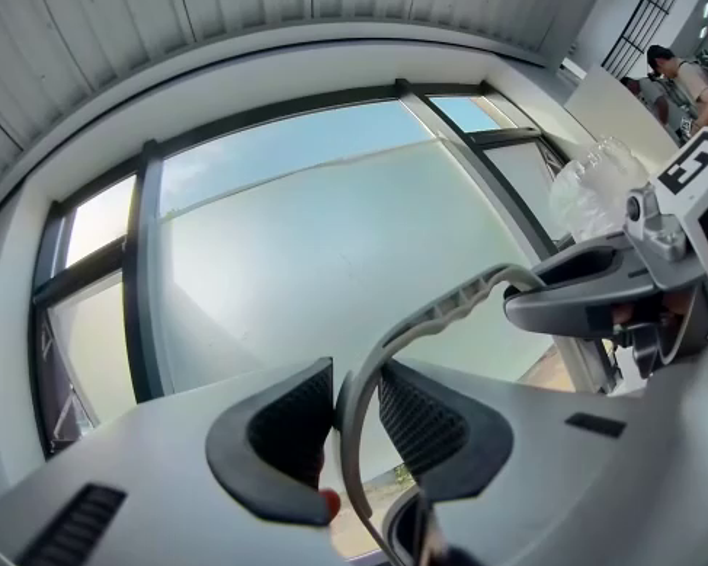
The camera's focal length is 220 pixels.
* **the spot at [461, 147] observed depth:** 94.3 centimetres.
* **the spot at [287, 210] camera range:** 85.1 centimetres.
* **camera depth of the spot at [439, 262]:** 83.8 centimetres.
* **the spot at [255, 262] camera distance:** 78.2 centimetres.
* **the spot at [342, 138] camera range:** 99.7 centimetres.
